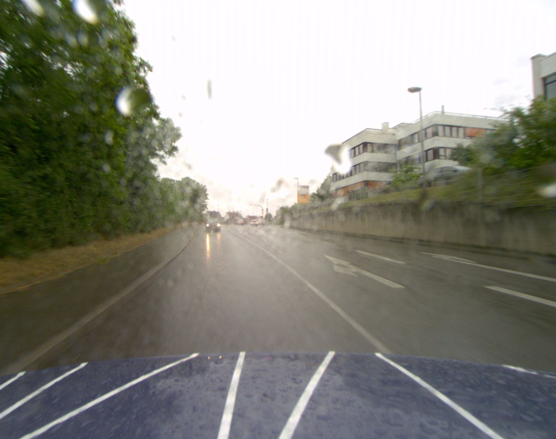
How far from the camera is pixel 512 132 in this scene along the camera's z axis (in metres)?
12.4

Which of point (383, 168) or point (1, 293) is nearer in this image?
point (1, 293)

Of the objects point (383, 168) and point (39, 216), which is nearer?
point (39, 216)

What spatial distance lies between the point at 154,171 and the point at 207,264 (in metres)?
15.1

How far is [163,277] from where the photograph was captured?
24.0 feet

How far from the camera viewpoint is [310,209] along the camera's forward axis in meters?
34.9

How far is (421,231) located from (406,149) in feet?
112

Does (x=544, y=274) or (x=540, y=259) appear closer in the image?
(x=544, y=274)

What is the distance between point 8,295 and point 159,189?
2076 cm

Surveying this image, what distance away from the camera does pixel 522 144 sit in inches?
477

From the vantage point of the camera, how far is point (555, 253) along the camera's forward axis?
878 centimetres

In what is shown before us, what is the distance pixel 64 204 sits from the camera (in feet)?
24.7

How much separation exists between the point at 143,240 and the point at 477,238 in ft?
50.8

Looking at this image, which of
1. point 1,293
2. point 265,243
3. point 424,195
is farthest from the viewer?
point 265,243

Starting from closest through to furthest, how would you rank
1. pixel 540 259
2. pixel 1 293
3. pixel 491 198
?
pixel 1 293, pixel 540 259, pixel 491 198

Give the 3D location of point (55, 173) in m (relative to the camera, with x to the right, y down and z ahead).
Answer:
(-6.33, -1.32, 6.73)

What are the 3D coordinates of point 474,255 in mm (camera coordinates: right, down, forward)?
(7052, 1305, 10760)

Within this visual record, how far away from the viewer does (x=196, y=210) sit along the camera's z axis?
61210mm

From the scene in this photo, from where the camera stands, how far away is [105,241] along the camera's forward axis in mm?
10658

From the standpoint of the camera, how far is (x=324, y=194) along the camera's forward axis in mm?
61552

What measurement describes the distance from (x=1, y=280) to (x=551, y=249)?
14.3 meters

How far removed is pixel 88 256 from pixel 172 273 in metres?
3.06

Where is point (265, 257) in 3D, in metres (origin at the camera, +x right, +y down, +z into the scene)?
(-0.58, 1.56, 10.88)
